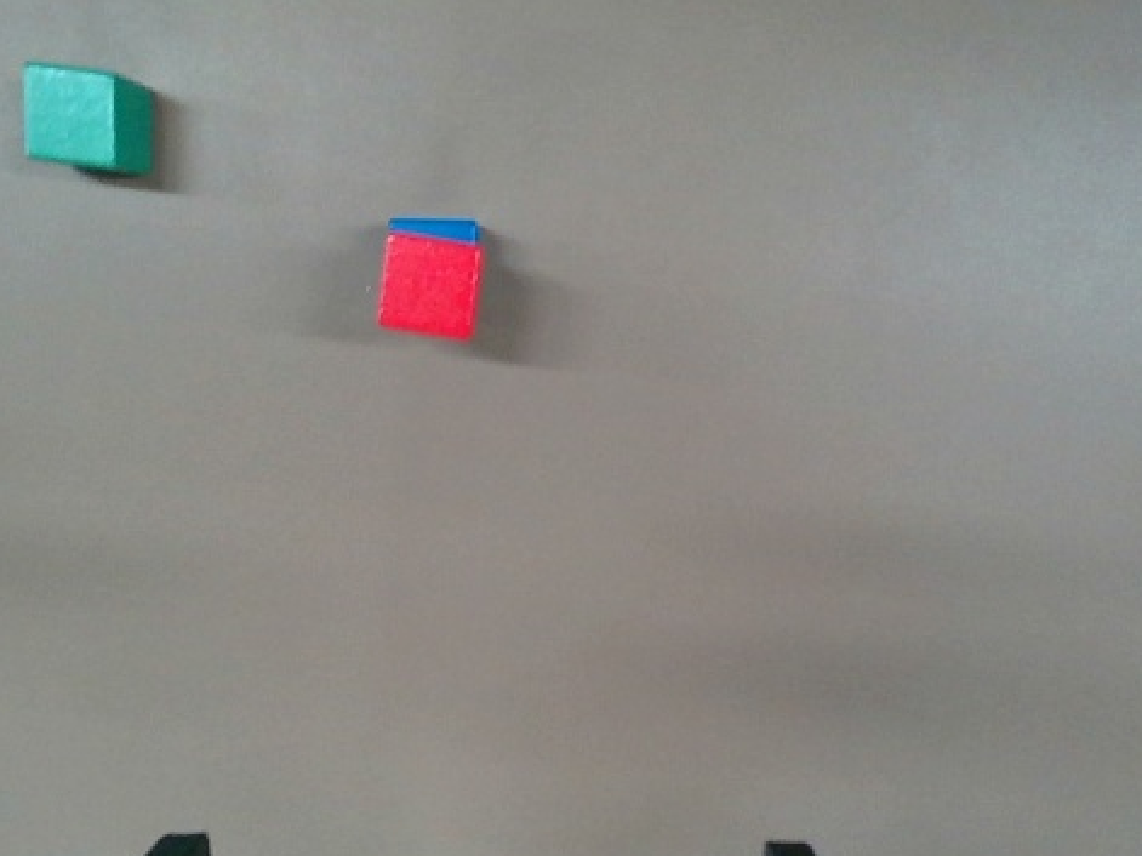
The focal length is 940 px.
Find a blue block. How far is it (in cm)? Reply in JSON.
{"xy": [432, 231], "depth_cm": 52.3}
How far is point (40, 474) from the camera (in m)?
0.61
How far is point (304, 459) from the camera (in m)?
0.61
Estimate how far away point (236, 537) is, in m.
0.62
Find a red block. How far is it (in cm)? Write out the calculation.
Location: (432, 284)
Edge pixels: (381, 279), (477, 293)
Apparent size = sqrt((477 - 381)^2 + (293 - 279)^2) = 97 px
Actual size: about 5.3 cm
Distance = focal length * actual size / apparent size = 940 * 5.3 / 97 = 51.4 cm
